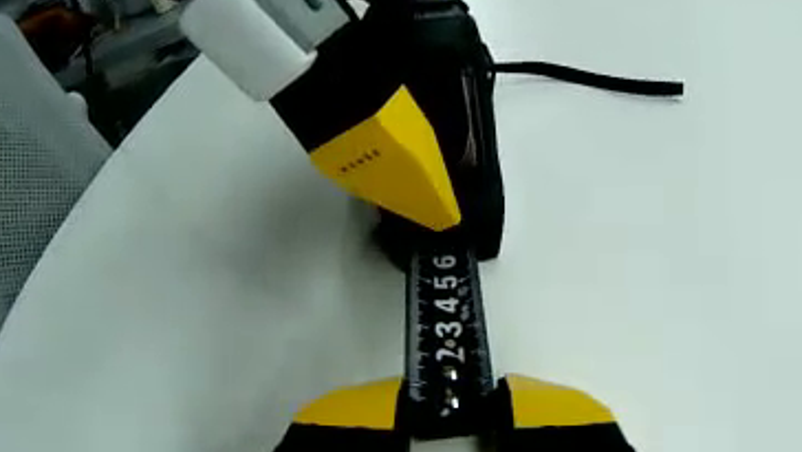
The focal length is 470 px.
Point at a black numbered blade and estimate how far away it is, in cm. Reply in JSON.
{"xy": [448, 380], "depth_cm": 11.4}
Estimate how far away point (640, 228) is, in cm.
17.6
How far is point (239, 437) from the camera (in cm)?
11.8
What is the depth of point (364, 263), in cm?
17.9
